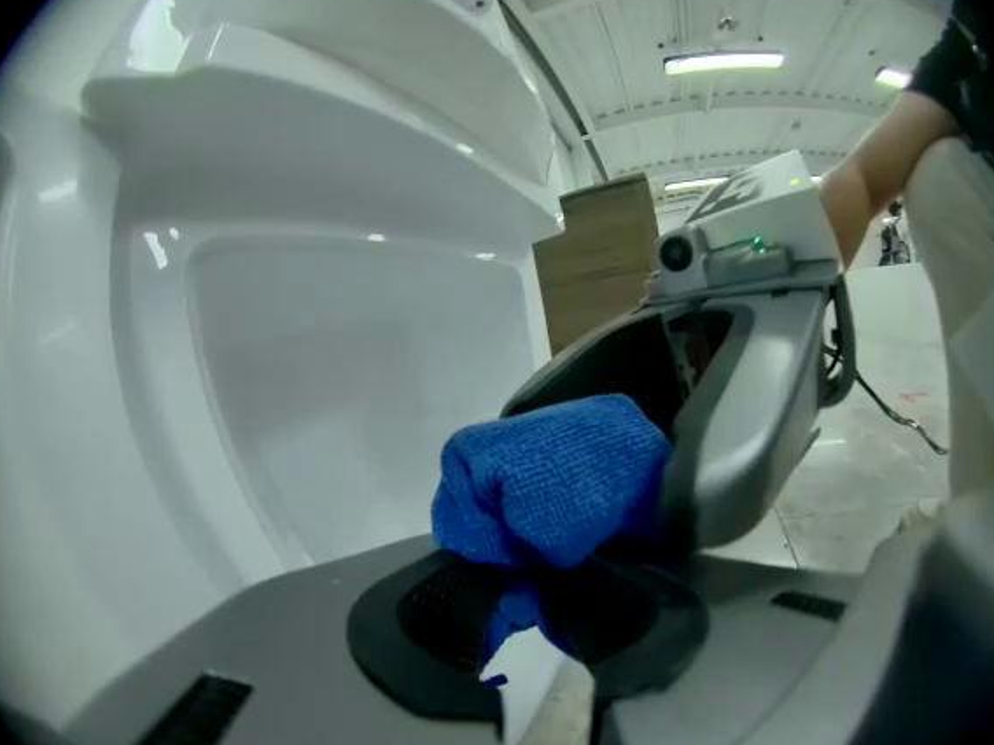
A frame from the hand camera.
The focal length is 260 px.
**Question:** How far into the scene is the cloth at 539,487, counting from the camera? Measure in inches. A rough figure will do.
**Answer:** 2

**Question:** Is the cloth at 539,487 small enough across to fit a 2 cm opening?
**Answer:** No.

